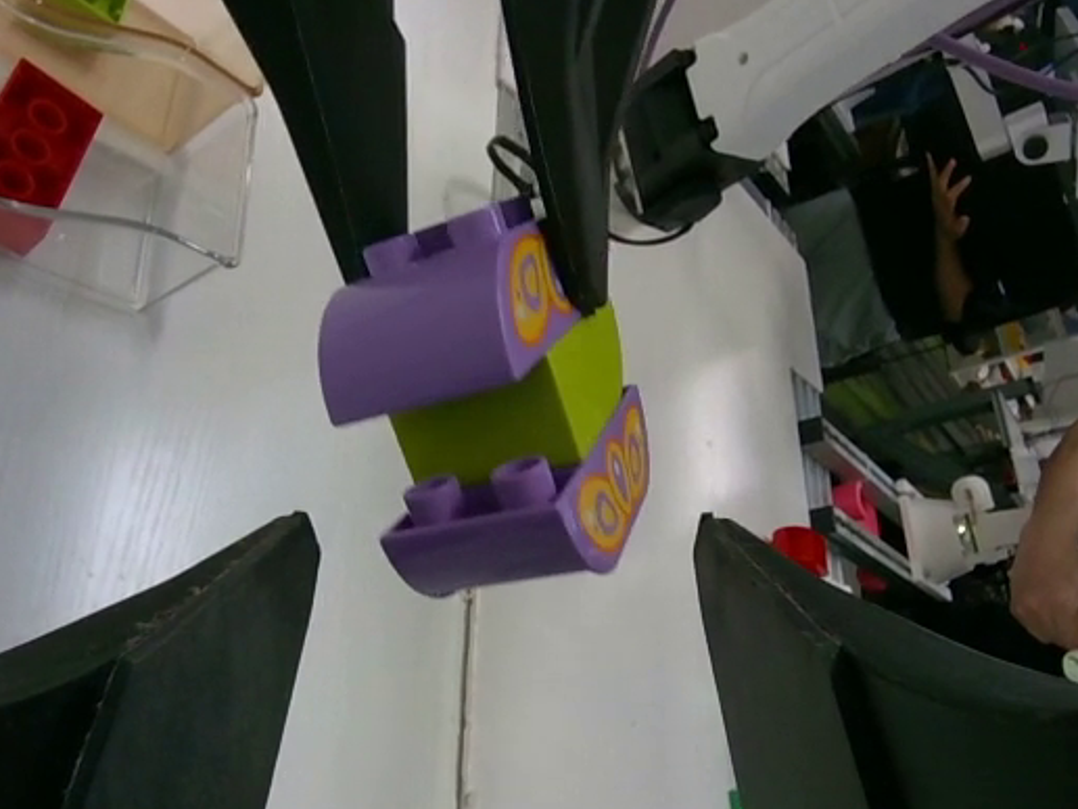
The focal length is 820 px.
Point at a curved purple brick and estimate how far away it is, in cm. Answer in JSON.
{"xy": [458, 310], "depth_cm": 11.8}
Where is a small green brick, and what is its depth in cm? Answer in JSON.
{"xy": [552, 414], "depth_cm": 13.0}
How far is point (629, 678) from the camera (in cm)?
53.1
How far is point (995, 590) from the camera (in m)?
1.07
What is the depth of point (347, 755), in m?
0.36
